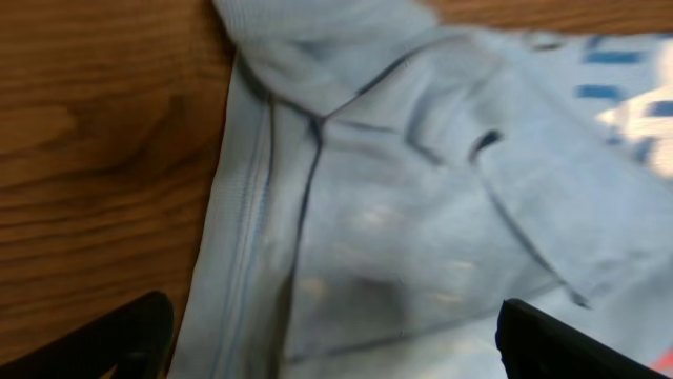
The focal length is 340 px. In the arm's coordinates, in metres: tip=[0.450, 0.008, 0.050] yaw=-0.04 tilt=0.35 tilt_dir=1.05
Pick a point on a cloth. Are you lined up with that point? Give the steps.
Cloth: pixel (431, 194)
Going straight down, the gripper lands at: (315, 252)
Offset right in the picture ≈ 0.048 m
Offset up in the picture ≈ 0.025 m
Picture right, in the arm's axes = (cos(yaw), sin(yaw)) = (cos(-0.04), sin(-0.04)) = (0.999, -0.040)
Picture up, in the arm's axes = (-sin(yaw), cos(yaw)) = (0.040, 0.999)
Move = offset right × picture right + offset up × picture up = 0.048 × (0.999, -0.040) + 0.025 × (0.040, 0.999) = (0.049, 0.023) m
Target = tip + move = (0.450, 0.008) + (0.049, 0.023) = (0.499, 0.031) m
Length of the move = √(0.049² + 0.023²) = 0.054 m
Lined up (within 0.02 m)? 0.054 ≥ 0.02, so no
